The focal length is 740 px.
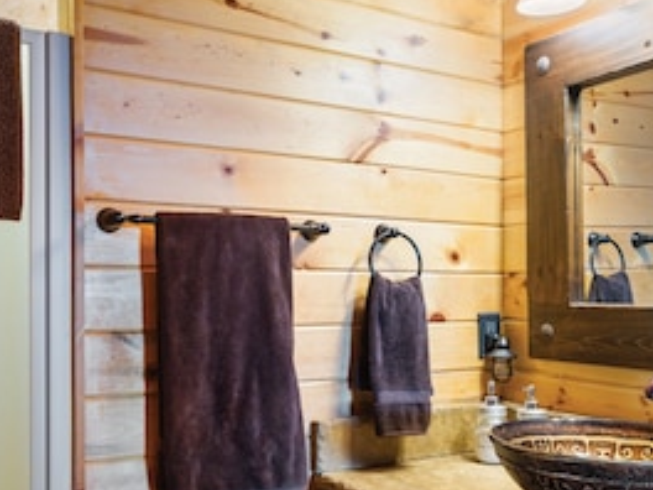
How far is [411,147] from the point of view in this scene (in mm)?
1836

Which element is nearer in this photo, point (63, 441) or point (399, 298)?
point (63, 441)

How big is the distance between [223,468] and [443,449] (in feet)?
1.97

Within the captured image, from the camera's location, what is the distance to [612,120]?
174cm

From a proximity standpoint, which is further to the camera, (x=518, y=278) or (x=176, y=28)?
(x=518, y=278)

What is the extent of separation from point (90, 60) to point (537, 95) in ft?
3.48

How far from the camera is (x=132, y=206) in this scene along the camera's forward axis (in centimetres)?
150

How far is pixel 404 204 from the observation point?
71.6 inches

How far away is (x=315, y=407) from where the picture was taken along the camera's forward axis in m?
1.68

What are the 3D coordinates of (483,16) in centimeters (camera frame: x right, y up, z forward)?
(41, 60, 198)

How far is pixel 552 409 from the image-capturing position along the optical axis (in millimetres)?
1793

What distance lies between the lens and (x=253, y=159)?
163cm

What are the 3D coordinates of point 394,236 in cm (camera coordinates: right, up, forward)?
(16, 2, 178)

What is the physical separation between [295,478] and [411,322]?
447mm

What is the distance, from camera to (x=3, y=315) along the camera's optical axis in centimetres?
140

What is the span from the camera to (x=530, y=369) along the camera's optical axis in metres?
1.87

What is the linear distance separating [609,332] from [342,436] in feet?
2.14

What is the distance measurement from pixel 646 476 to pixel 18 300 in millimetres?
1139

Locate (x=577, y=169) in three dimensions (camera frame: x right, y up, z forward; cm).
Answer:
(60, 18, 178)

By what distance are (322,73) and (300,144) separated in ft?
0.59
